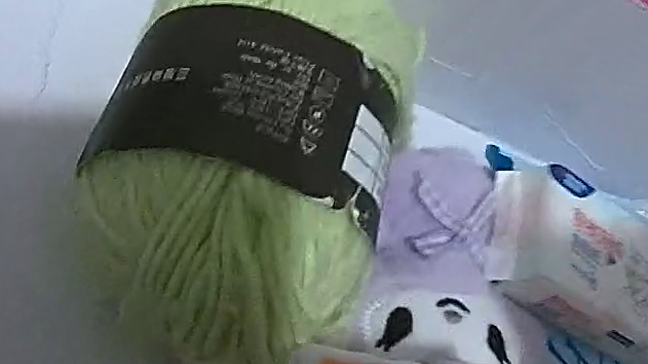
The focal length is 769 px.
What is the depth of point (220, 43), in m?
0.17
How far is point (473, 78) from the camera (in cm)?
25.4
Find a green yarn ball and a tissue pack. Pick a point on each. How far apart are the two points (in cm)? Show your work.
Green yarn ball: pixel (234, 247), depth ≈ 16.1 cm
Tissue pack: pixel (593, 270), depth ≈ 22.8 cm
Offset in the image plane ≈ 9.9 cm
Depth offset = 22.8 − 16.1 = 6.7 cm
Distance = √(offset in the image plane² + depth offset²) = √(9.9² + 6.7²) = 12.0 cm
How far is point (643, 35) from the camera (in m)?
0.22
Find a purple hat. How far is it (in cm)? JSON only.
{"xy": [439, 322], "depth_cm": 20.7}
